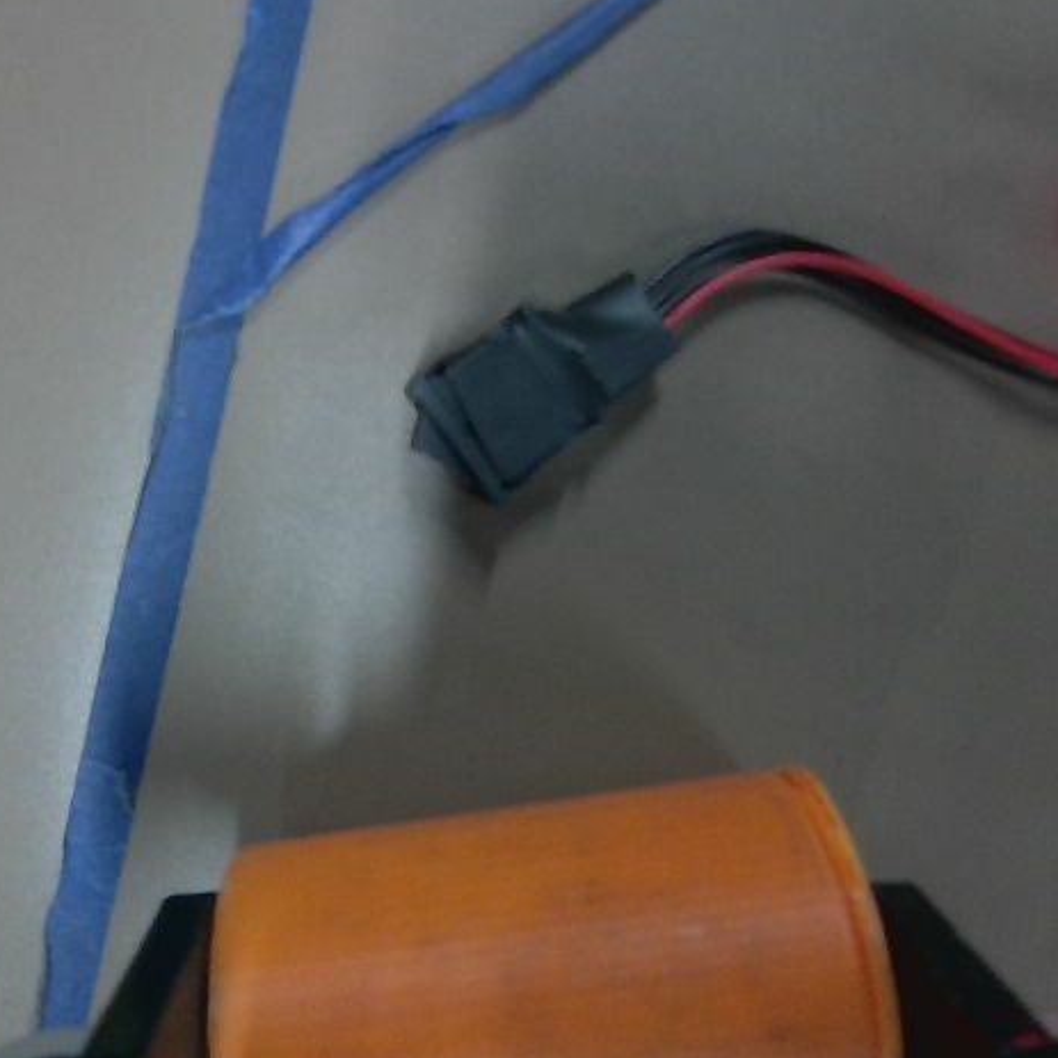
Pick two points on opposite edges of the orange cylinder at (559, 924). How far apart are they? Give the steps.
Real size ≈ 8.0 cm
Edges: (215, 924), (878, 924)
Size in pixels = 878 - 215 = 663 px
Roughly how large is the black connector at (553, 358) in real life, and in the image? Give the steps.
Real size ≈ 3.8 cm
Edges: (436, 458), (640, 285)
Size in pixels = sqrt((640 - 436)^2 + (458 - 285)^2) = 267 px
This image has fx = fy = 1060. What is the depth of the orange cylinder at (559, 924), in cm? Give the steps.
Distance = focal length * real size / size in pixels = 1060 * 8.0 / 663 = 12.8 cm
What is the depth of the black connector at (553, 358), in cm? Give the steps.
Distance = focal length * real size / size in pixels = 1060 * 3.8 / 267 = 15.1 cm
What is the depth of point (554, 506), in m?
0.162
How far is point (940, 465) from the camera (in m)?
0.161
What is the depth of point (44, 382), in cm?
16.1
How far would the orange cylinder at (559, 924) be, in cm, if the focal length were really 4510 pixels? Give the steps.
Distance = focal length * real size / size in pixels = 4510 * 8.0 / 663 = 54.4 cm
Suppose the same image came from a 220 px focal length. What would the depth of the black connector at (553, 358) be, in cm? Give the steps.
Distance = focal length * real size / size in pixels = 220 * 3.8 / 267 = 3.1 cm
